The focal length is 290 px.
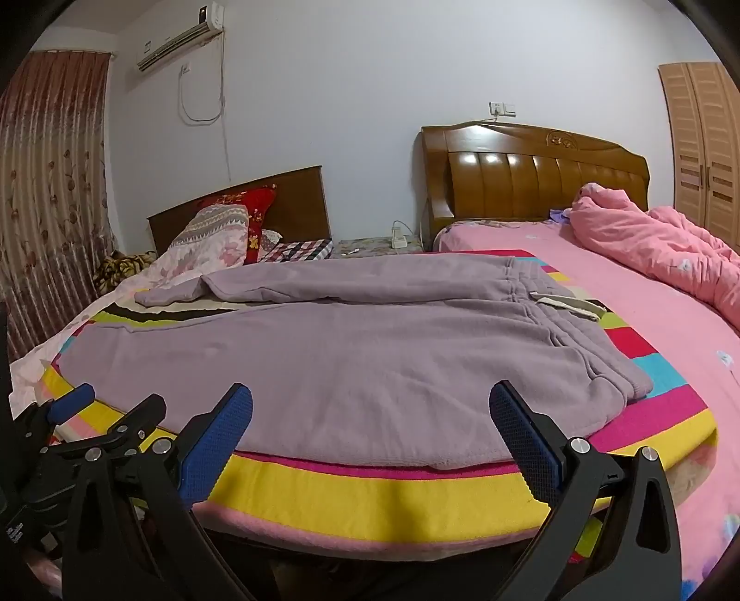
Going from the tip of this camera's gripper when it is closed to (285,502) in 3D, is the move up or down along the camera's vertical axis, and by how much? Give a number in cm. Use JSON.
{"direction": "down", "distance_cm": 8.9}

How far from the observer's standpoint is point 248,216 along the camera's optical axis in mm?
1337

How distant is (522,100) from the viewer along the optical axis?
50.33 inches

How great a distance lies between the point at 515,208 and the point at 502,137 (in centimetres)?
45.0

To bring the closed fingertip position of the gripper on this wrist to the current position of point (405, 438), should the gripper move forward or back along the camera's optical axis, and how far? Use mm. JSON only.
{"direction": "forward", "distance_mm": 49}

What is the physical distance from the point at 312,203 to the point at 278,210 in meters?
0.22

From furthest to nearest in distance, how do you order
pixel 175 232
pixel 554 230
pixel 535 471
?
pixel 175 232 → pixel 554 230 → pixel 535 471

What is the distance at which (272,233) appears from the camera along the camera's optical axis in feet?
5.09

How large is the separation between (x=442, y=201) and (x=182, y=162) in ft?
5.87

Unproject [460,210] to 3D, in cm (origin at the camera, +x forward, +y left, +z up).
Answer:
(147.4, -49.6, 53.2)

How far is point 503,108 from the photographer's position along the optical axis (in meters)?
1.32

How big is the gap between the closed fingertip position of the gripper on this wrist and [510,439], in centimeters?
6.6

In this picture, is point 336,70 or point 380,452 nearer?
point 380,452

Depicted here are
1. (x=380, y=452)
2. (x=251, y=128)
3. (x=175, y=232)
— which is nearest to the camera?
(x=380, y=452)

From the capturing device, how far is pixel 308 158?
1538mm

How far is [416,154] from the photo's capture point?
1.51 metres

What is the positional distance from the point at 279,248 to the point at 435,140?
1.11 metres

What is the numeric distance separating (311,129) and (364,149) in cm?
34.9

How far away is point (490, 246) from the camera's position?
101.6 cm

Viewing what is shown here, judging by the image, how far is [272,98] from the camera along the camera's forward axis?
1.35 m

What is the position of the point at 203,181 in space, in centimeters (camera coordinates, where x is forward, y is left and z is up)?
(157.8, 114.9, 85.2)

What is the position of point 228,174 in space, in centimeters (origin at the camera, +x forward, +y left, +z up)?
(156.7, 93.9, 86.6)

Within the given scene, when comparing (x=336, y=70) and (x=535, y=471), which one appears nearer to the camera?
(x=535, y=471)

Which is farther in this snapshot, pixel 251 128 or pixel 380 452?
pixel 251 128

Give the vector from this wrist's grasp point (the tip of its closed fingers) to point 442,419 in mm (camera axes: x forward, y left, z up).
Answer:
(61, -50, -45)

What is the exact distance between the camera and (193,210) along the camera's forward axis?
163.7 cm

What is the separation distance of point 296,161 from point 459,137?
0.97 metres
